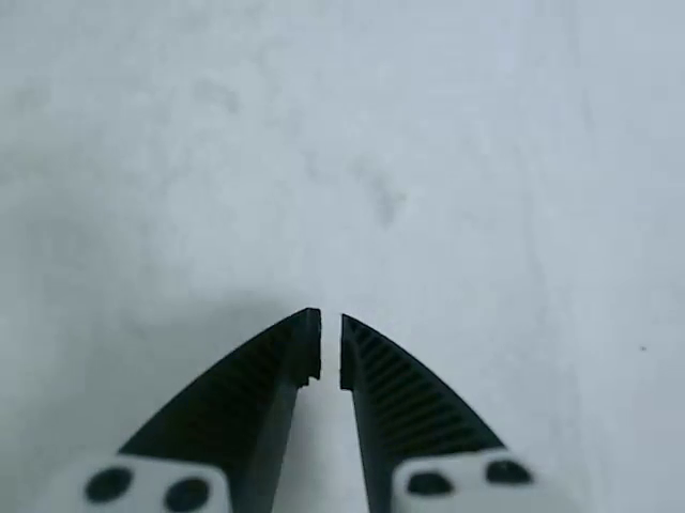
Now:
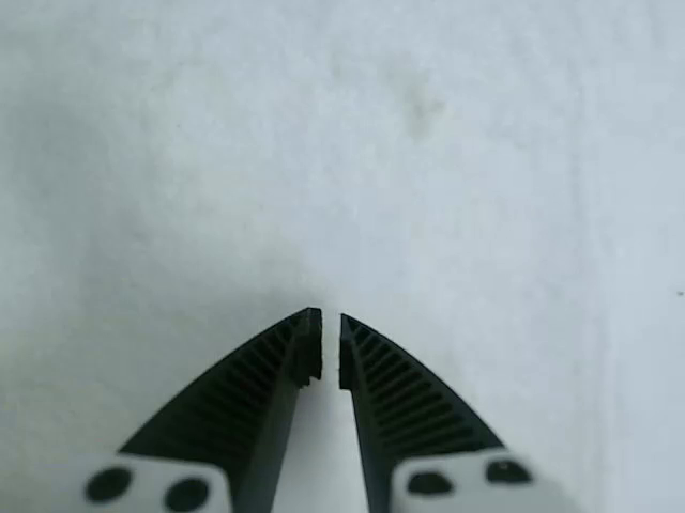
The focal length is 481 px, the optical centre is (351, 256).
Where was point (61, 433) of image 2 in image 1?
out of view
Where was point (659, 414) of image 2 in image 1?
[633, 473]
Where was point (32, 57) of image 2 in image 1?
[45, 180]
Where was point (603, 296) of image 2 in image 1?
[566, 362]
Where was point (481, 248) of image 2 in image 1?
[450, 324]
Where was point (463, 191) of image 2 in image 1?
[430, 273]
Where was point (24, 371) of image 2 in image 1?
[30, 467]
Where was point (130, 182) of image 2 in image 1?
[130, 284]
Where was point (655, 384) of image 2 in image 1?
[625, 443]
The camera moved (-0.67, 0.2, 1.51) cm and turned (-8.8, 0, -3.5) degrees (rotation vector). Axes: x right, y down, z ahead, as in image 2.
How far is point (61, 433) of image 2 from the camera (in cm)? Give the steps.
Match in image 1: out of view, so can't triangulate
Estimated depth ≈ 13.0 cm
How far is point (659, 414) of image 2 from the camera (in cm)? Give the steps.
Match in image 1: (633, 473)
Lens distortion: small
Corrected for the turn = (633, 473) rotated by (8.8, 0, 3.5) degrees = (606, 405)
Shift in x = 606 - 659 = -53 px
Pixels from centre = 606 - 351 = 255 px
Depth = (focal length · move right - pixels from centre · move ahead) / shift = (481 · (-0.67) - 255 · 1.51) / (-53) = (-322.27 - 385.05) / (-53) = -707.32 / (-53) = 13.3 cm
